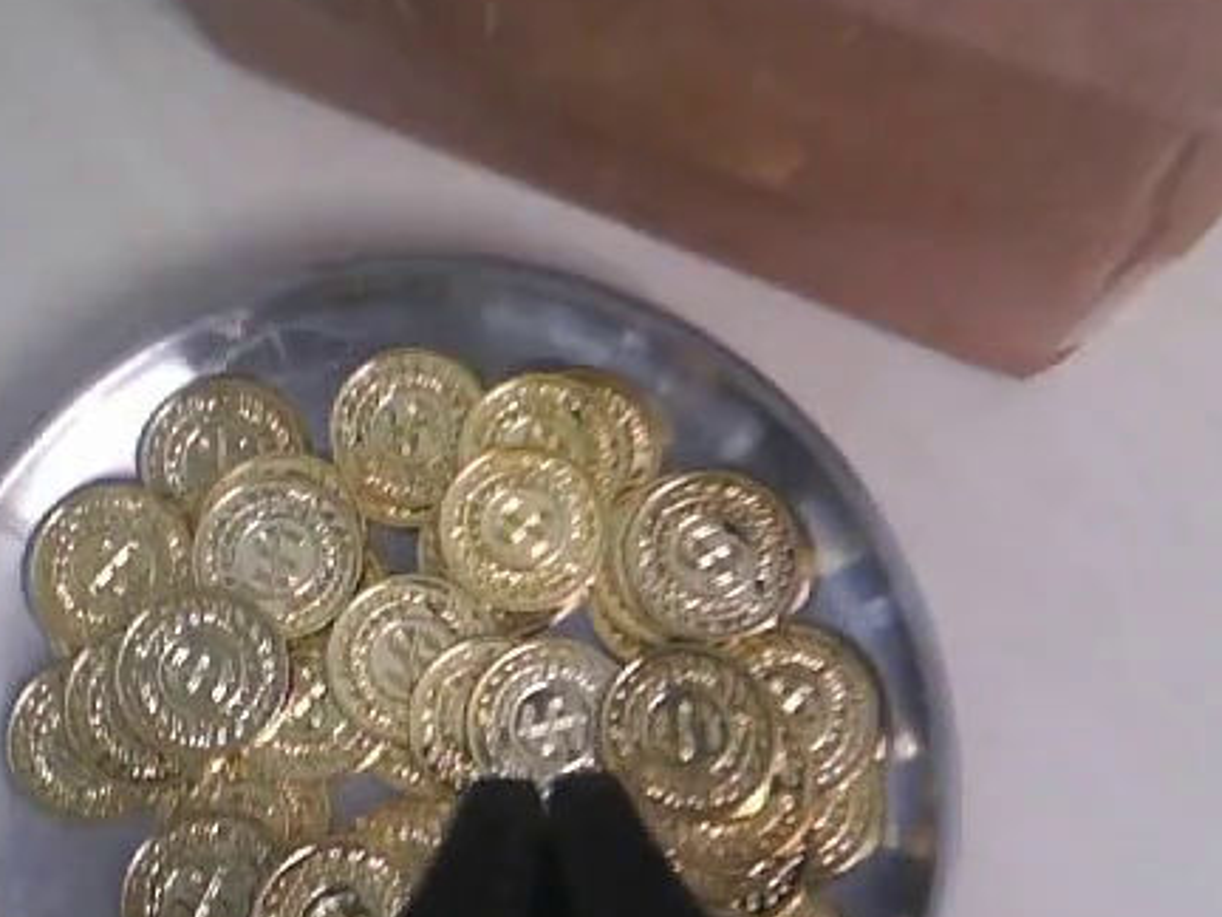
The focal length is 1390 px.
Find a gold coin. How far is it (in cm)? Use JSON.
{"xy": [108, 547], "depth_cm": 28.4}
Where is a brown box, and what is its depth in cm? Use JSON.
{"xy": [943, 100], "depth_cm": 20.5}
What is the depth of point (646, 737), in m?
0.267
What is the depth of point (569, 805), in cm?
11.0
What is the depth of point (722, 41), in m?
0.217
